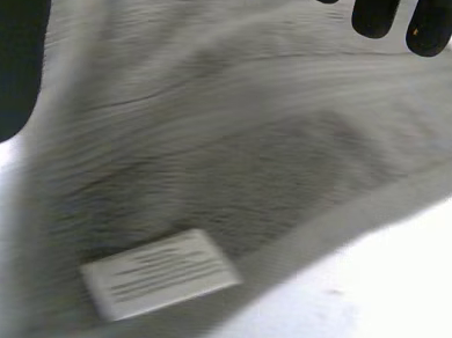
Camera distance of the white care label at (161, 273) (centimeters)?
About 17 centimeters.
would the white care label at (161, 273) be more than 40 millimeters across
No.
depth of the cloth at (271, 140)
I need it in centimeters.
About 24 centimeters.
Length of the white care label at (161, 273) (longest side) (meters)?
About 0.05 meters.
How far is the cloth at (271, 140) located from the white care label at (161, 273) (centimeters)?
About 9 centimeters.
